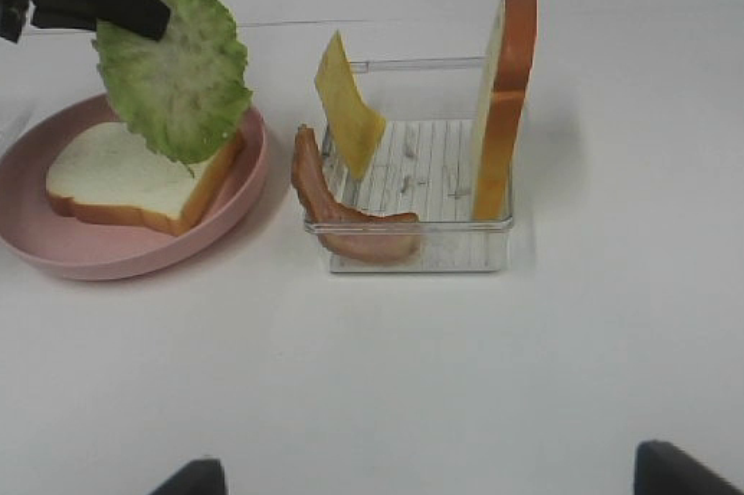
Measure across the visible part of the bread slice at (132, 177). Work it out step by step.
Physical size ≈ 12.6 cm
Edge pixels: (48, 170), (220, 185)
Apparent size = √((220 − 48)² + (185 − 170)²) = 173 px
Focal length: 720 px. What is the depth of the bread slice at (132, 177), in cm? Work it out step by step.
Distance from the camera = focal length × physical size / apparent size = 720 × 12.6 / 173 = 52.4 cm
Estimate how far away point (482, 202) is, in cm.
47.0
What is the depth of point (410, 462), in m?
0.39
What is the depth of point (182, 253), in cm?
48.5
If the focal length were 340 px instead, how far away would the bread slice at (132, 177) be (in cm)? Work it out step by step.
Distance from the camera = focal length × physical size / apparent size = 340 × 12.6 / 173 = 24.8 cm
